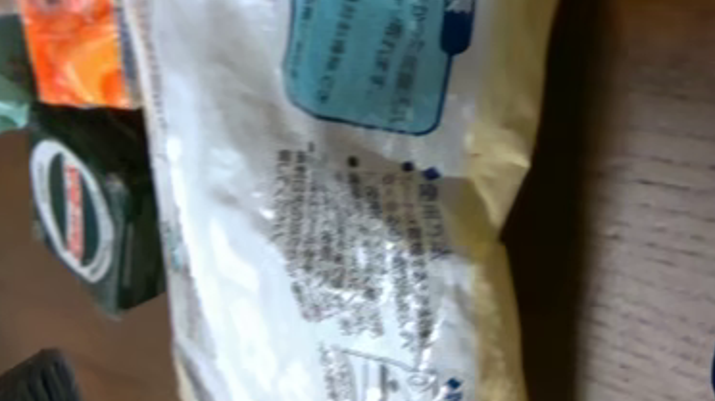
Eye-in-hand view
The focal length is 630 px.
Prompt: When the gripper slides sideways to push the round logo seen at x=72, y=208, which side of the gripper trails, right or left, from the camera's view?
Response: right

Prompt: Would the round logo survive a crop that discards the left half of the image?
Response: no

